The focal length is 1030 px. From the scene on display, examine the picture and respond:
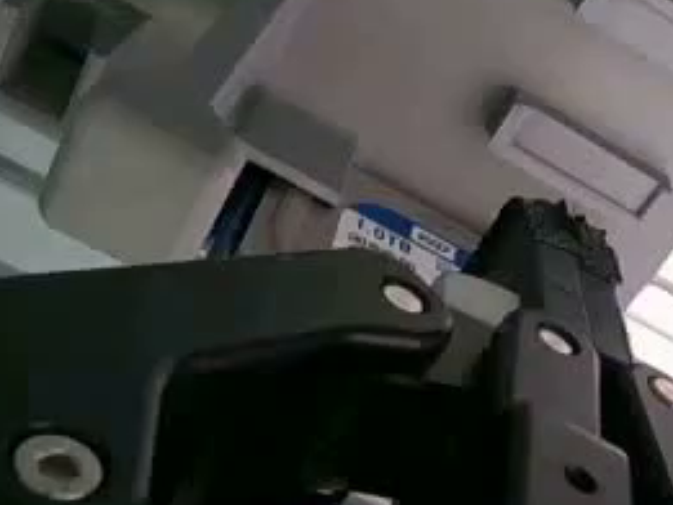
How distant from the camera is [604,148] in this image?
1.012ft

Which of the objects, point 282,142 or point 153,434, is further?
point 282,142

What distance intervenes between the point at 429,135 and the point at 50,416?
9.97 inches

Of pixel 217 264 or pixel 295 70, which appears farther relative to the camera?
pixel 295 70

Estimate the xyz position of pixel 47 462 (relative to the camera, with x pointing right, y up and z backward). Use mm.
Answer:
(-20, -15, -73)

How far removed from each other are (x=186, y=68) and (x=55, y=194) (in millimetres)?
38

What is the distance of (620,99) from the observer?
30.6cm

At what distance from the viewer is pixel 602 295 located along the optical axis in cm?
14.6

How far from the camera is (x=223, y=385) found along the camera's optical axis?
9.4 cm

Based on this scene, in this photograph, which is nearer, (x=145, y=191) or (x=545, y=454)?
(x=545, y=454)

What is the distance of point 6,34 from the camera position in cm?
28.8

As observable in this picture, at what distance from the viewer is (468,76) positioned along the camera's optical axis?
0.31 meters

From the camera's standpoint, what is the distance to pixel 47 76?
0.996 feet

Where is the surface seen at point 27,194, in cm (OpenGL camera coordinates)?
(-10.2, 1.9, -36.2)

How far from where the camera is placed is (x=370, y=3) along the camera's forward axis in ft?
1.00

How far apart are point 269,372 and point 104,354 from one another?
17mm

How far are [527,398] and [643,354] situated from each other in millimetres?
276
